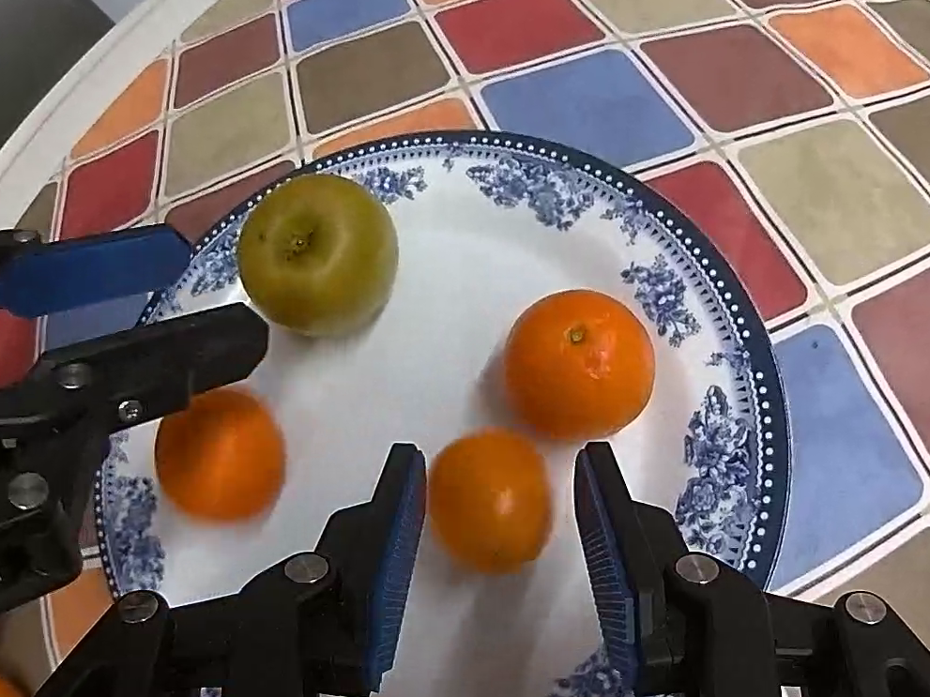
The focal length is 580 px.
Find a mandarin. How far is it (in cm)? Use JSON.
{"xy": [578, 363], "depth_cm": 13.5}
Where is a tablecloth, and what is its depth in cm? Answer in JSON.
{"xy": [567, 100], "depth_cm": 22.5}
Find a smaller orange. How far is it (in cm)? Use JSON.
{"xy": [492, 499], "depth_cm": 12.4}
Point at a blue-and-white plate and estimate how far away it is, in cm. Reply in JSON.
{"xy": [726, 438], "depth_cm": 14.1}
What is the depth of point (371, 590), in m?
0.074
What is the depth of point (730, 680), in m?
0.053
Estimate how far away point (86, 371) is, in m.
0.084
